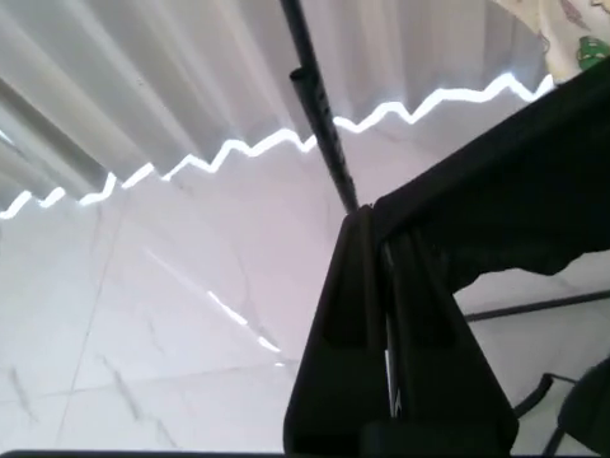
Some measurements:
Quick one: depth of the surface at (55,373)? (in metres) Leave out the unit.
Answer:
1.26
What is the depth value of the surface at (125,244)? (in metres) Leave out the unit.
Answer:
1.41
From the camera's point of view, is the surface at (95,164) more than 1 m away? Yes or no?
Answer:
yes
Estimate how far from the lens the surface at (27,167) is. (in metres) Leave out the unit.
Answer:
1.48
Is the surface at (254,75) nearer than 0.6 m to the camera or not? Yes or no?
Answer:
no
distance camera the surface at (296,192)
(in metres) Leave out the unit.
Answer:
1.32
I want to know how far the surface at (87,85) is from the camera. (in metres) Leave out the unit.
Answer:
1.24
